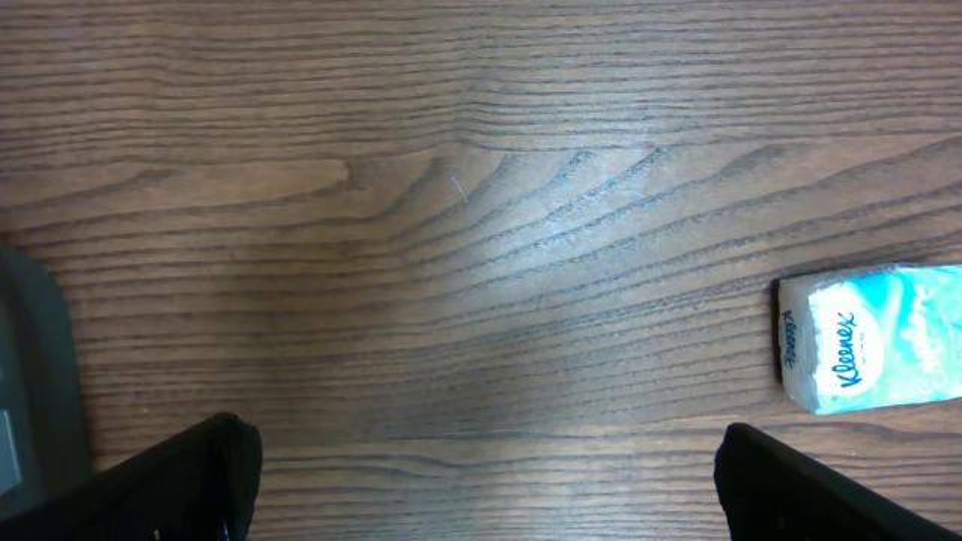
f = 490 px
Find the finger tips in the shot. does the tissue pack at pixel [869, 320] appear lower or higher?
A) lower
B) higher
B
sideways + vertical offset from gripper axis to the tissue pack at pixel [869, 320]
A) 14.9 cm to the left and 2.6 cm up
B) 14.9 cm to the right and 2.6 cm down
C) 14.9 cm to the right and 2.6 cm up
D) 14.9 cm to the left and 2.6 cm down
B
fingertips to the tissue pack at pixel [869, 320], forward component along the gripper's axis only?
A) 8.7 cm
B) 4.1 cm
A
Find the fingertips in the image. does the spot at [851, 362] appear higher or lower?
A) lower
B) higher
B
